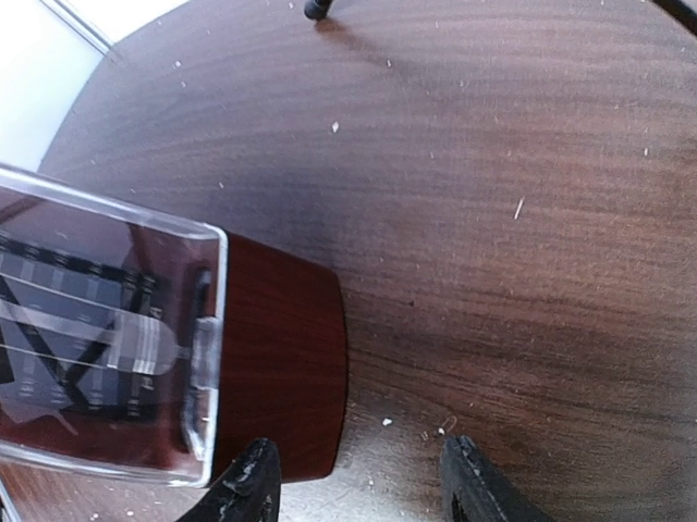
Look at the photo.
Which has more distance from the camera: point x=270, y=64 or point x=266, y=177?
point x=270, y=64
distance camera point x=575, y=500
Report lengths in cm. Round it. Just the number.
10
Distance of point x=477, y=98 from the lens? Report lengths in cm. Round it. Just the number.
17
Tell me the distance from the viewpoint to point x=581, y=70. Report lengths in cm. Round it. Just the number.
15
From the camera's point of view, is point x=628, y=81 more than 29 centimetres away? (Y/N)
N
Say the depth of point x=342, y=293. Report lengths in cm. Round it. Just the number.
16
Estimate the real-world distance between point x=628, y=81 and point x=581, y=70. Report lengths in cm. Round it. Just the number.
3
